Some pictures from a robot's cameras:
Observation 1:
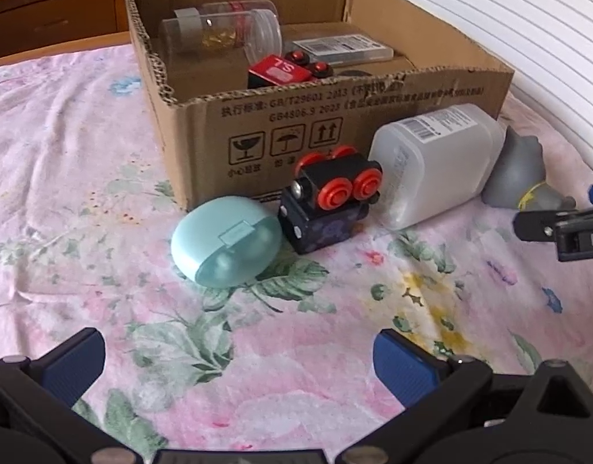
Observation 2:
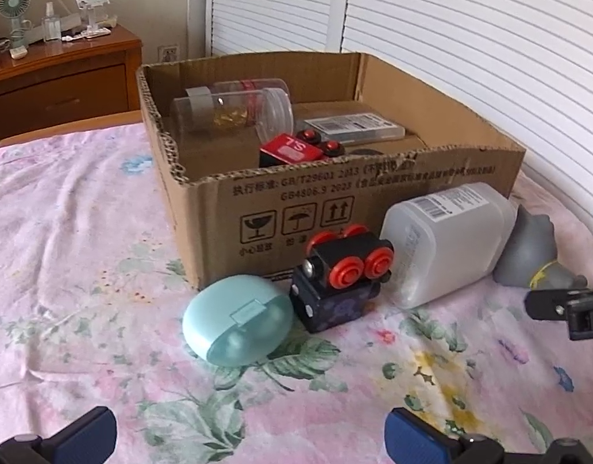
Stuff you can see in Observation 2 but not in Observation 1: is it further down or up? up
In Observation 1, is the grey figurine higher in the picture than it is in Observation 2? yes
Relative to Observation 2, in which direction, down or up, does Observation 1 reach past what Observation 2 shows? down
